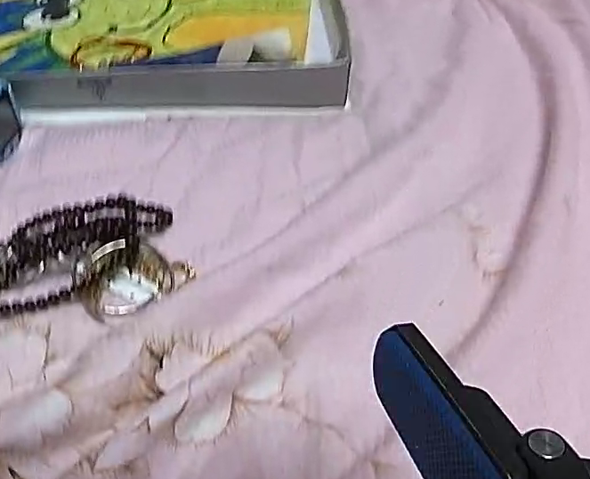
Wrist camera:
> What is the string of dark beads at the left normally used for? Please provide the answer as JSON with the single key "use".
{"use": "worn as jewellery"}
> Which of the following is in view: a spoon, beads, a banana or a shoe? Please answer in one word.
Beads
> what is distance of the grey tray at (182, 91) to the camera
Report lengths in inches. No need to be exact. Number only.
13
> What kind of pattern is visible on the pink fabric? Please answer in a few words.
Pale flowers with brownish edges
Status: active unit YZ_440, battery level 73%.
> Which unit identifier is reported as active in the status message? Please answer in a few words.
YZ_440
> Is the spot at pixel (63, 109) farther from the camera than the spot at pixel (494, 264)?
yes
